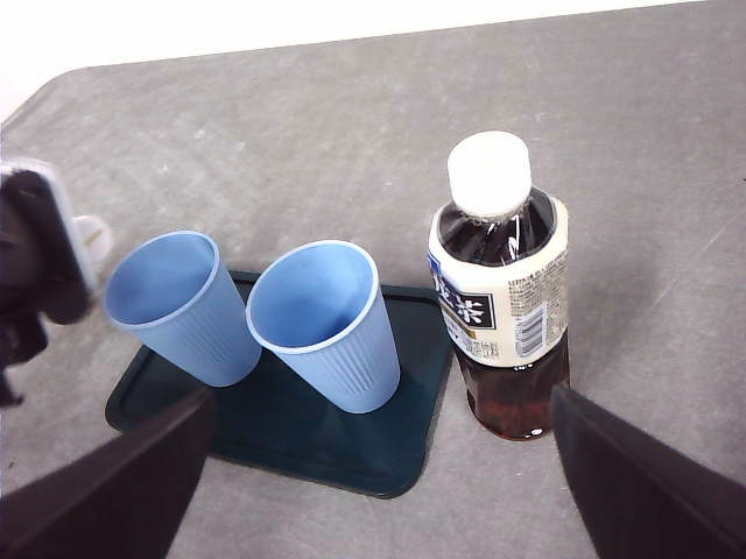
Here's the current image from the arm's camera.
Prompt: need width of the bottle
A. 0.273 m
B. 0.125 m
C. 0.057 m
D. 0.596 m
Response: C. 0.057 m

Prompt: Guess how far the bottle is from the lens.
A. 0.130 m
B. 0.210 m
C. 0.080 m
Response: B. 0.210 m

